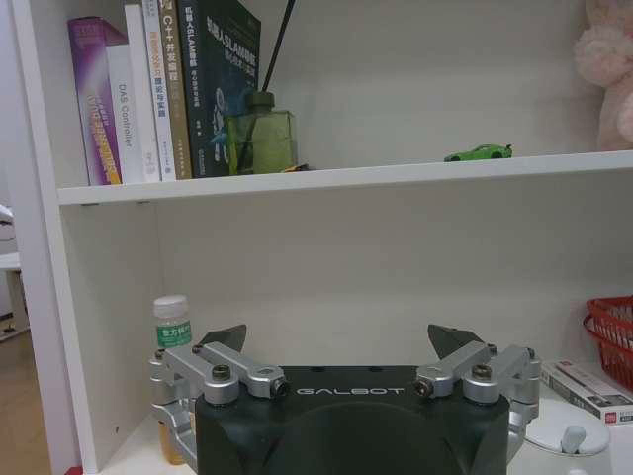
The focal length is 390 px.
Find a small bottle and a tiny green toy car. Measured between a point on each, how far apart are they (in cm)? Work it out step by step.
Small bottle: pixel (262, 136), depth ≈ 52.8 cm
Tiny green toy car: pixel (485, 152), depth ≈ 48.7 cm
Difference across the image ≈ 28.7 cm
Depth difference = 52.8 - 48.7 = 4.1 cm
Distance = √(difference across the image² + depth difference²) = √(28.7² + 4.1²) = 29.0 cm
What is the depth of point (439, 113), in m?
0.635
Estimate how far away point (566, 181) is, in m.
0.640
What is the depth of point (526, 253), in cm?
65.6
